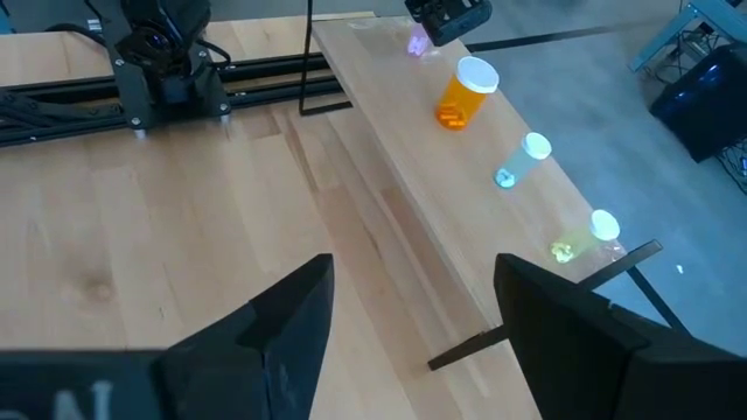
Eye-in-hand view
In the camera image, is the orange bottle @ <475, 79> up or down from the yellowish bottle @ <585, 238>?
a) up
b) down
a

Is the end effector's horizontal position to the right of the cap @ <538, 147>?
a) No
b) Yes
a

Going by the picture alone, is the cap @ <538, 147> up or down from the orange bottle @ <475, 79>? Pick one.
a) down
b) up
a

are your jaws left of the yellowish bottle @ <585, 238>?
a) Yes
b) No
a

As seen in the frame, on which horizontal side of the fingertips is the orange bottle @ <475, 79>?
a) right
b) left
a

